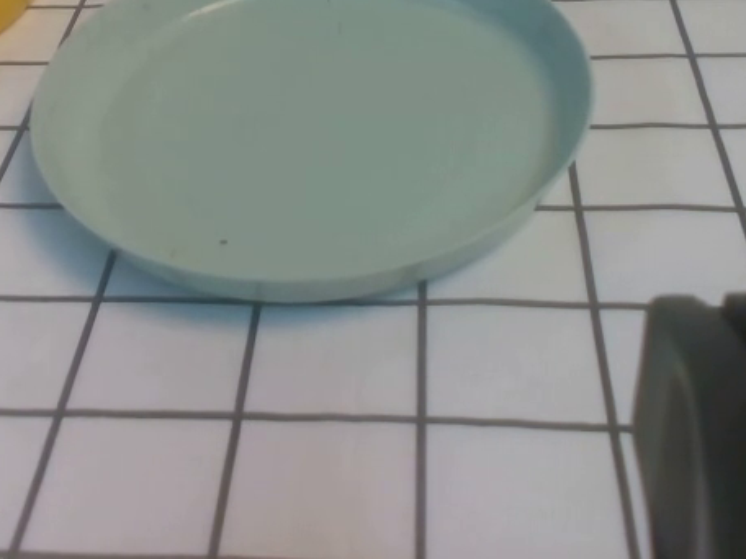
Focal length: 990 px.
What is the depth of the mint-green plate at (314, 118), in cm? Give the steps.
True span ≈ 19.5 cm
Opposite edges: (33, 119), (588, 119)
Span in pixels = 588 − 33 = 555 px
Distance from the camera = focal length × true span / span in pixels = 990 × 19.5 / 555 = 34.8 cm
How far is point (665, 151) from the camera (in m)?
0.350
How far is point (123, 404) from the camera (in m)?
0.285
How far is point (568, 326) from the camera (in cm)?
29.5
